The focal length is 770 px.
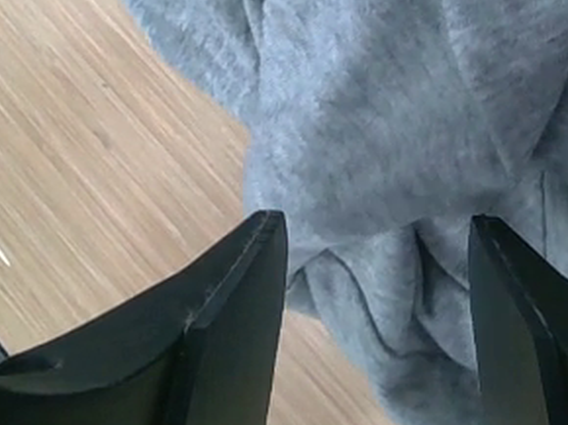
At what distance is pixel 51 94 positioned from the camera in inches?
11.58

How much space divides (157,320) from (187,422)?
0.051 feet

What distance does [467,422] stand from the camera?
186 mm

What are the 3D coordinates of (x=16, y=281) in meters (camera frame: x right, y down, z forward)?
(-0.133, 0.033, 0.413)

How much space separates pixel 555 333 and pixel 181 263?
211 mm

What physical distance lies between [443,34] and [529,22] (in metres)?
0.019

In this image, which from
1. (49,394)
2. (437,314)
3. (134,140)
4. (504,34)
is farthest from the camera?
(134,140)

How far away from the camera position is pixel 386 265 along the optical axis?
0.170m

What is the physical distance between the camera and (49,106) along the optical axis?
0.985 ft

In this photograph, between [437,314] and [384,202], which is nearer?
[384,202]

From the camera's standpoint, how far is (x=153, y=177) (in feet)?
0.889

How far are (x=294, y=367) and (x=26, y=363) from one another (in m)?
0.190

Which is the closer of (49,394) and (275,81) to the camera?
(49,394)

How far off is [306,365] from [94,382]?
195 millimetres

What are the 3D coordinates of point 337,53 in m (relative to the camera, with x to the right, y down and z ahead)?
(0.010, -0.029, 0.139)

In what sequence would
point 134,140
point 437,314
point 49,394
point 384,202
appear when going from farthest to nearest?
point 134,140, point 437,314, point 384,202, point 49,394

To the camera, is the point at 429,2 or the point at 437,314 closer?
the point at 429,2

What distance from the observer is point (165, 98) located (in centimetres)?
24.4

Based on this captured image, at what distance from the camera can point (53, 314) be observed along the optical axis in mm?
397

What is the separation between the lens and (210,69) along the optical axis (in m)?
0.185

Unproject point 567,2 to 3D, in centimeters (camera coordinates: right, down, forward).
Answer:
(4.3, -3.2, 11.0)

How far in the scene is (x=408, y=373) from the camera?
0.600ft
